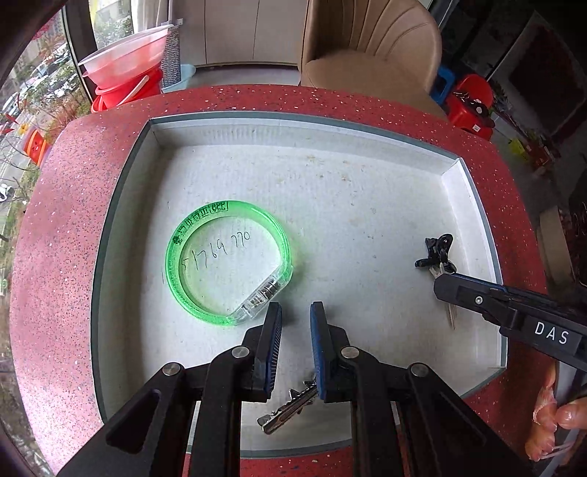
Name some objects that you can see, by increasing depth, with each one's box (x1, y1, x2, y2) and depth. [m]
1. green bracelet: [165, 201, 293, 325], 0.126 m
2. black claw clip: [415, 234, 456, 273], 0.152 m
3. white cardboard tray: [91, 112, 507, 456], 0.166 m

